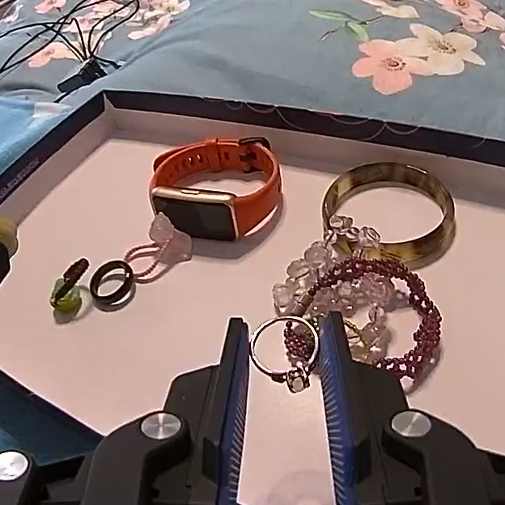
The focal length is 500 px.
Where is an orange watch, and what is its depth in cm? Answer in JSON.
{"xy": [204, 214], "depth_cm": 22.5}
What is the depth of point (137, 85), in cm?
51.8
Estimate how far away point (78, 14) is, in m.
0.91
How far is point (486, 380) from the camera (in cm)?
16.4
